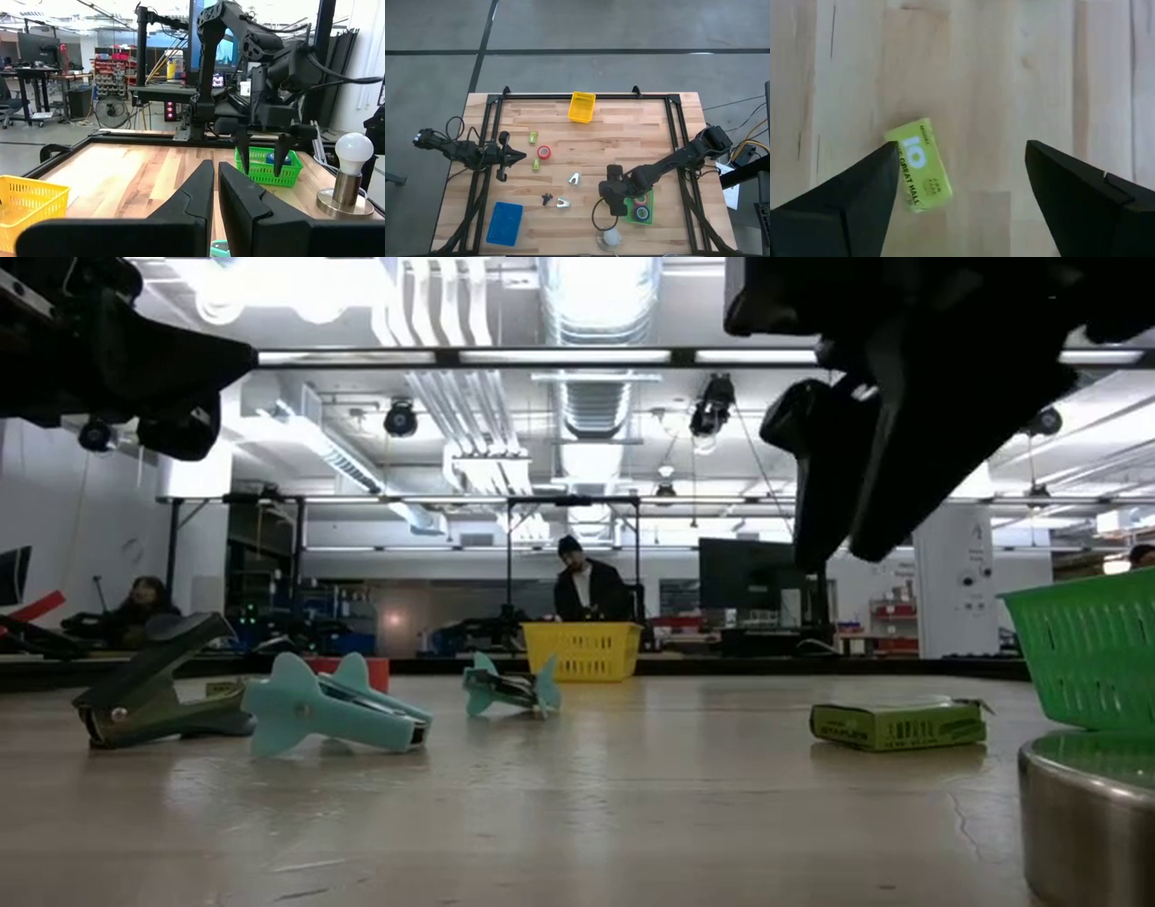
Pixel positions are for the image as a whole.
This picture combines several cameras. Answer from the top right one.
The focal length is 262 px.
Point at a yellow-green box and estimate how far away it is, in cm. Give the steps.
Location: (919, 176)
Edge pixels: (905, 124), (934, 207)
Size in the image = sqrt((934 - 905)**2 + (207 - 124)**2) = 88 px
Real size ~ 5.4 cm
Depth = focal length * real size / size in the image = 262 * 5.4 / 88 = 16.1 cm
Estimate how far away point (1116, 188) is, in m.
0.067
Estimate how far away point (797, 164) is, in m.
0.171
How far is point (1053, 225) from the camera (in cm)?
8.7
